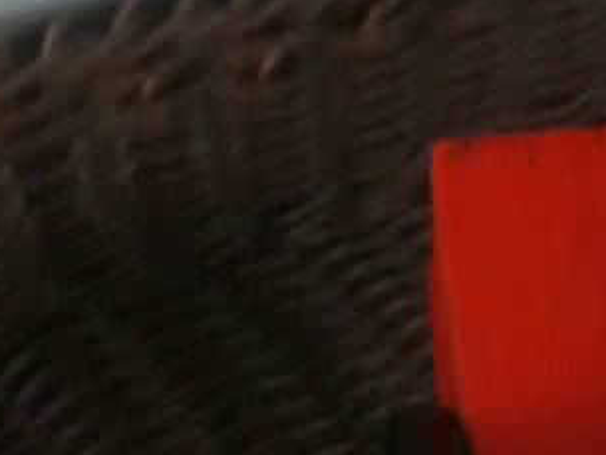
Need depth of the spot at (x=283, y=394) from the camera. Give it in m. 0.234 meters
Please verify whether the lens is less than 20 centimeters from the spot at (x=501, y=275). yes
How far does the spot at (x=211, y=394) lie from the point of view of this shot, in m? 0.231 meters
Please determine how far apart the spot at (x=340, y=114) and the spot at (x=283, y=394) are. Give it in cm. 5.5 centimeters
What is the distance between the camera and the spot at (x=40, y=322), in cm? 22.6 centimeters
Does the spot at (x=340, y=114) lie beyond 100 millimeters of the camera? yes
